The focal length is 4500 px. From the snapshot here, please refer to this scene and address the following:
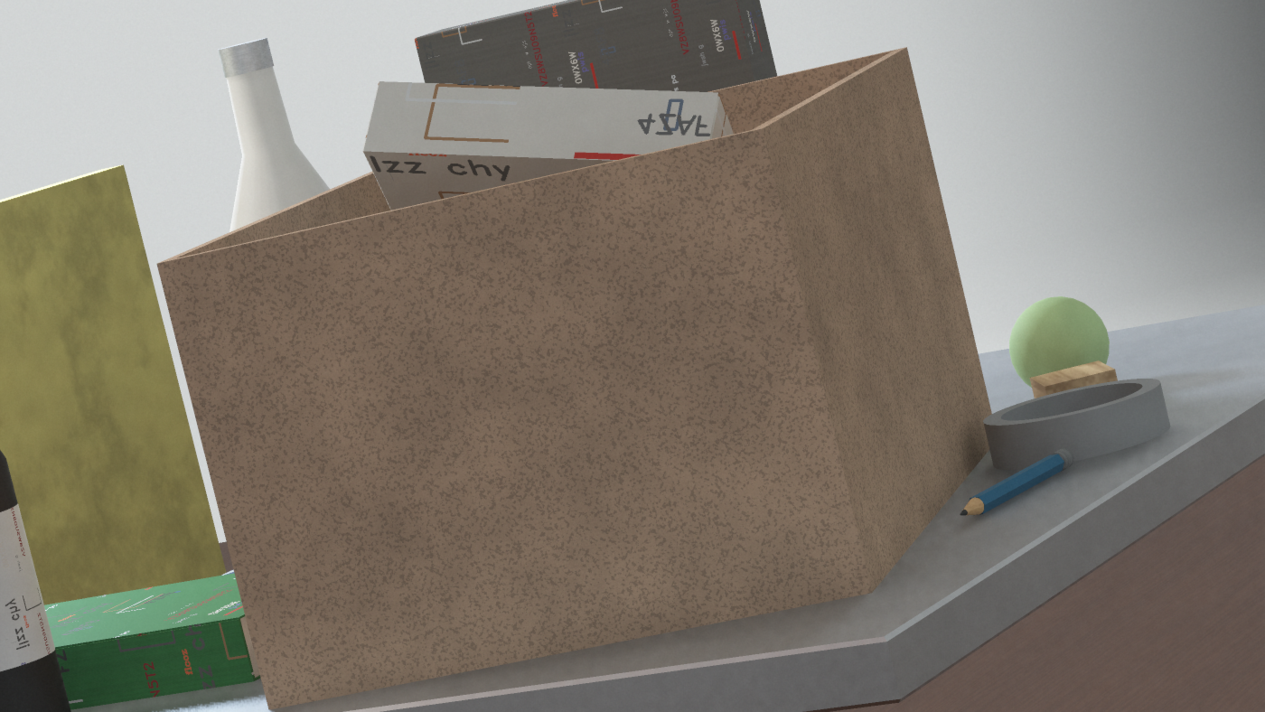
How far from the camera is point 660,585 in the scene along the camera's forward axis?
2.09 m

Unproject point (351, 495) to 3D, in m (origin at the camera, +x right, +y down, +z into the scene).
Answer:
(-0.132, 0.066, 2.120)

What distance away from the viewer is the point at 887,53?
2.41 meters

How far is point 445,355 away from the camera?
82.62 inches

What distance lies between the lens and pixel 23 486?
2966 millimetres

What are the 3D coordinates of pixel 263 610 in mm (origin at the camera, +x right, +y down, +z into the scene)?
(-176, 121, 2139)

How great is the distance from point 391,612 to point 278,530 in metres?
0.07

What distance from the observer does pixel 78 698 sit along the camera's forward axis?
228.7 cm

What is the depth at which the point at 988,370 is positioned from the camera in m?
2.75

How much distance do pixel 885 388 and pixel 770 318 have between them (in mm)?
148

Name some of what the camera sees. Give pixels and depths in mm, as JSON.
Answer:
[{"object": "pencil", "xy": [1018, 482], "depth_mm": 2245}]

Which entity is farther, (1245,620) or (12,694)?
(1245,620)

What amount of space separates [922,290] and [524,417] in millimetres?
320

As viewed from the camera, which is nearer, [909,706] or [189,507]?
[189,507]

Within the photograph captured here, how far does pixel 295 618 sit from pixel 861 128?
388 millimetres

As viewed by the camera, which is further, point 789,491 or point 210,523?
point 210,523

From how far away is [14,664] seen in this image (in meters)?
2.20

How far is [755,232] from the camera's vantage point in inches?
80.94
